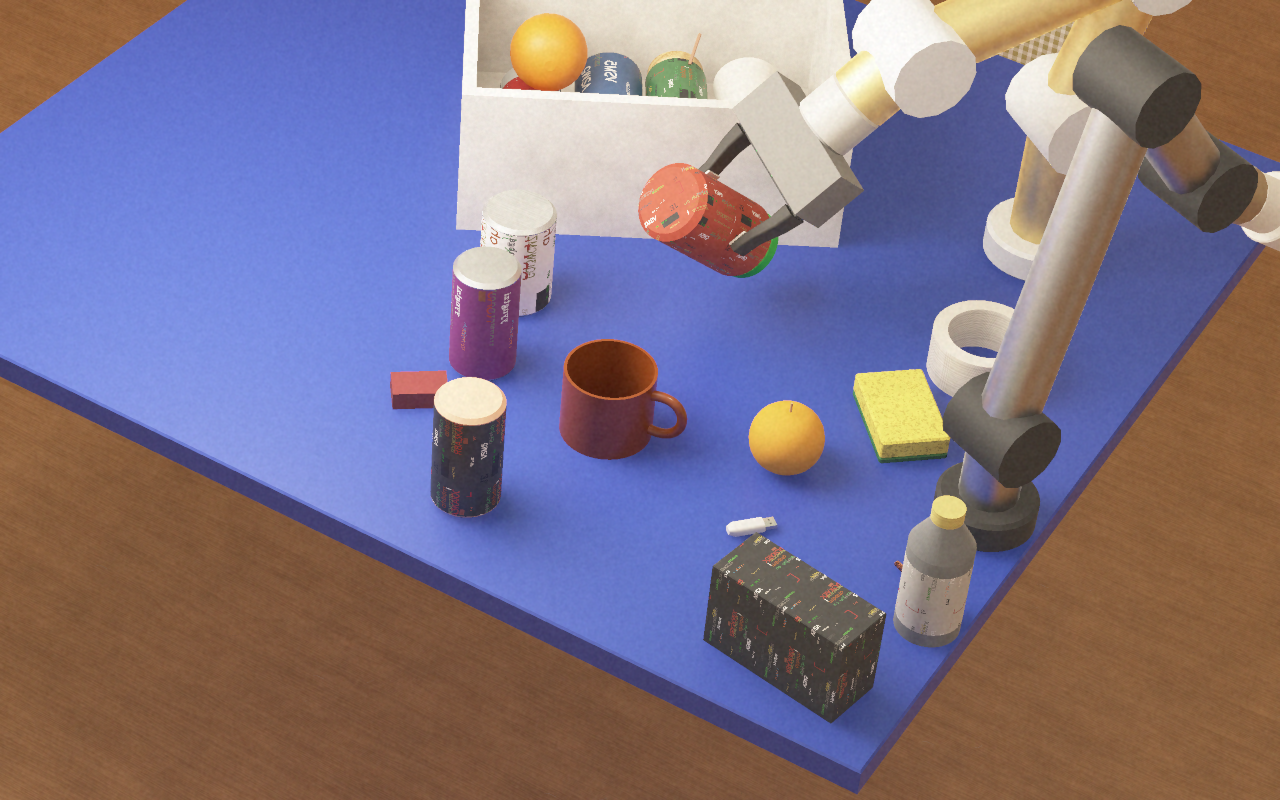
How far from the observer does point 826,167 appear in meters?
2.834

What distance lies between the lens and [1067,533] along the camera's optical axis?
12.859 feet

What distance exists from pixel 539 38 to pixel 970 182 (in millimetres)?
496

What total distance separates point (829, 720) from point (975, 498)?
11.52 inches

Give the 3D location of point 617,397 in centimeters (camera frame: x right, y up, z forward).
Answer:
(-2.2, 0.2, 288.6)

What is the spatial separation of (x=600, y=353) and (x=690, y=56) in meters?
0.505

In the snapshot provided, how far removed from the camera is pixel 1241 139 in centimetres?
464.6

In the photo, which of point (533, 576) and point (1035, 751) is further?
point (1035, 751)

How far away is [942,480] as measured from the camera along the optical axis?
278.6 cm

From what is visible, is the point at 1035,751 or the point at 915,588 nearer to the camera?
the point at 915,588

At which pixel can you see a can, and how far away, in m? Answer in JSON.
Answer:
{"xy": [524, 239], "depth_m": 2.909}

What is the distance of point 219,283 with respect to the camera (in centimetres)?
298.2

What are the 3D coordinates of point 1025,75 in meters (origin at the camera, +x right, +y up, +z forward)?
(0.391, 0.329, 3.006)

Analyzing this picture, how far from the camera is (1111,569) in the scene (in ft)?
12.707

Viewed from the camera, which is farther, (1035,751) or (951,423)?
(1035,751)

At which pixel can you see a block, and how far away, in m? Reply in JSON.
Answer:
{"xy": [415, 388], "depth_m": 2.853}

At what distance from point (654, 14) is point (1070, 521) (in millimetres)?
1060

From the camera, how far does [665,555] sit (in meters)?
2.731

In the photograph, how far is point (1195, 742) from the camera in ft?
11.967
